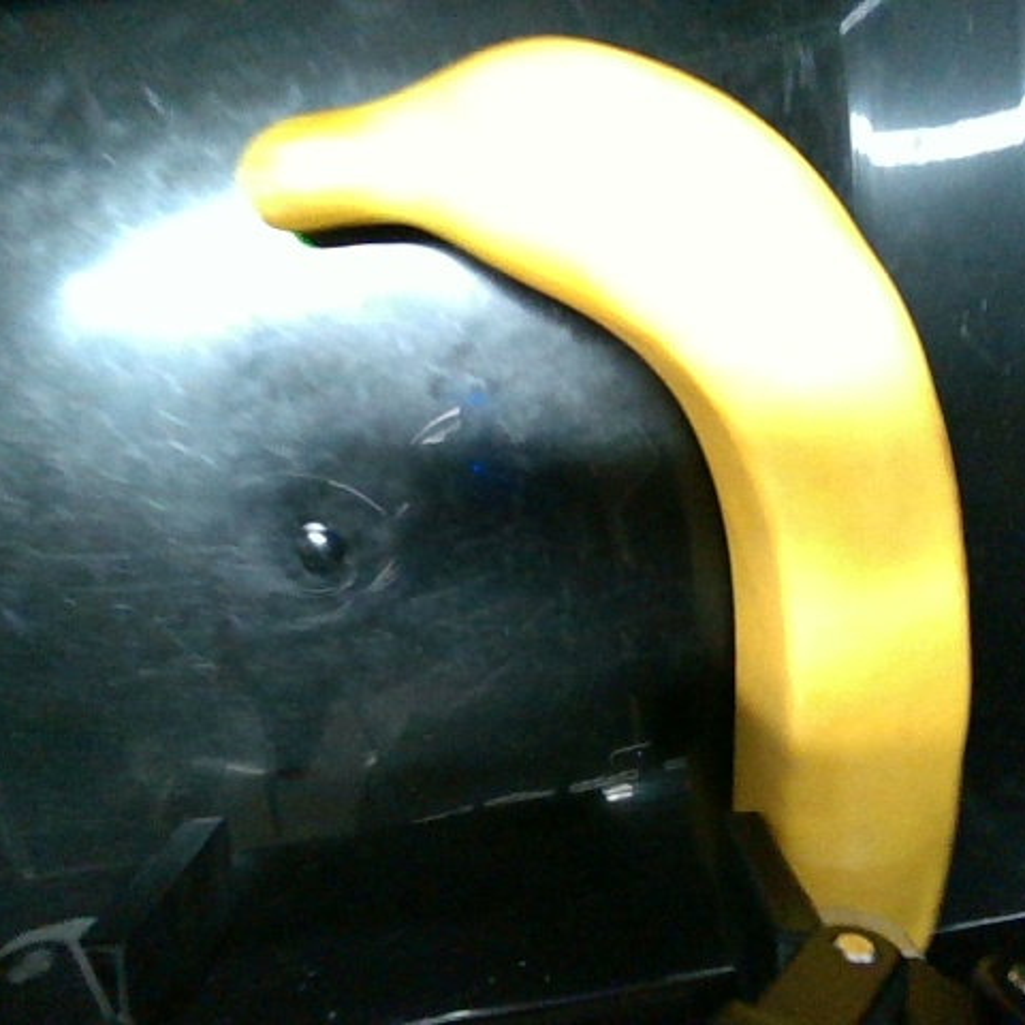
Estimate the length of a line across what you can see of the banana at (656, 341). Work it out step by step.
True size ≈ 13.7 cm
Edges: (440, 71), (967, 728)
Size in the image = √((967 − 440)² + (728 − 71)²) = 842 px
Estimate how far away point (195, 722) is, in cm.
16.6
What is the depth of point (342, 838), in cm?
17.3
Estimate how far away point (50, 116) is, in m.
0.143
